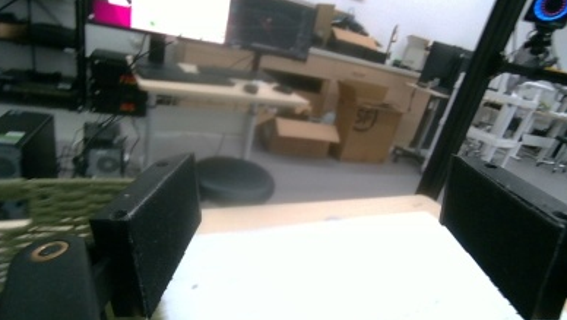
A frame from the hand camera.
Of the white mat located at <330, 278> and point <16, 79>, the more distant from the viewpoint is point <16, 79>.
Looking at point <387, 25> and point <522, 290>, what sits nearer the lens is point <522, 290>.
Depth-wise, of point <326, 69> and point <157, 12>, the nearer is point <157, 12>.
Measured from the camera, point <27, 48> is 2.4 meters away.
